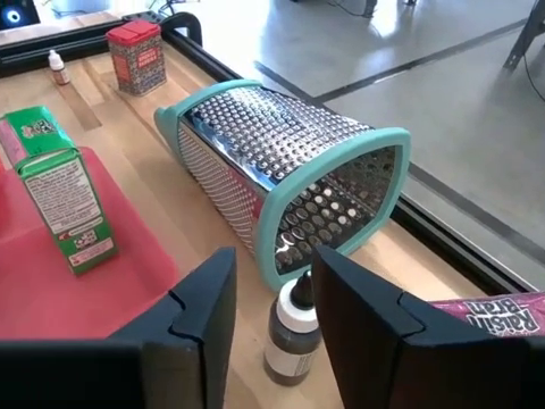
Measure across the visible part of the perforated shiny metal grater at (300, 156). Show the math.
True size ≈ 20.1 cm
Edges: (246, 81), (362, 242)
Size in pixels = sqrt((362 - 246)^2 + (242 - 81)^2) = 198 px
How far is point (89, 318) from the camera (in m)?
0.293
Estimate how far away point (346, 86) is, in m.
2.277
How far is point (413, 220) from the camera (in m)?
0.356
